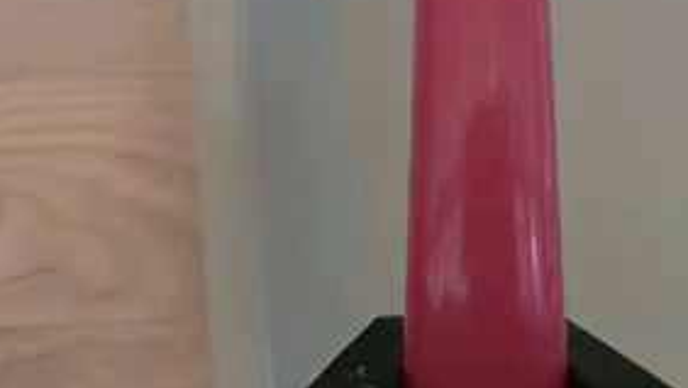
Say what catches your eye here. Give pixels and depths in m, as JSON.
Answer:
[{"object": "fork", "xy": [484, 208], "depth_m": 0.082}]

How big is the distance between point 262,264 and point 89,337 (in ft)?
0.124

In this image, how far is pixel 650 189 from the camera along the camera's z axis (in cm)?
14.4

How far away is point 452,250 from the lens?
0.268 ft

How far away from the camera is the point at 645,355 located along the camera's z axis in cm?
15.0

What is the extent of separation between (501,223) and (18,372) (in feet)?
0.367

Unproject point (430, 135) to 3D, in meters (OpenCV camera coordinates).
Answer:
(0.010, -0.006, 0.086)

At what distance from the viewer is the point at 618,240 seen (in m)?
0.146

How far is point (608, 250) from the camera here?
0.146 m

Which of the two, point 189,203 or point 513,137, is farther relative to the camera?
point 189,203

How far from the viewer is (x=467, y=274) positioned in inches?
3.18

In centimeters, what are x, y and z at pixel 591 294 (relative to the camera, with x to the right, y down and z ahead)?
(4.8, 1.9, 14.8)

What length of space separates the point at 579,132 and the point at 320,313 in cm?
5.8

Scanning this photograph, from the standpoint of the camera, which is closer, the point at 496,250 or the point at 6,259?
the point at 496,250

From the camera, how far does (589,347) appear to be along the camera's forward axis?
0.285ft

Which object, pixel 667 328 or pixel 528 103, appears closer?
pixel 528 103

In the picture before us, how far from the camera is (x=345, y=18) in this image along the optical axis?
138 millimetres
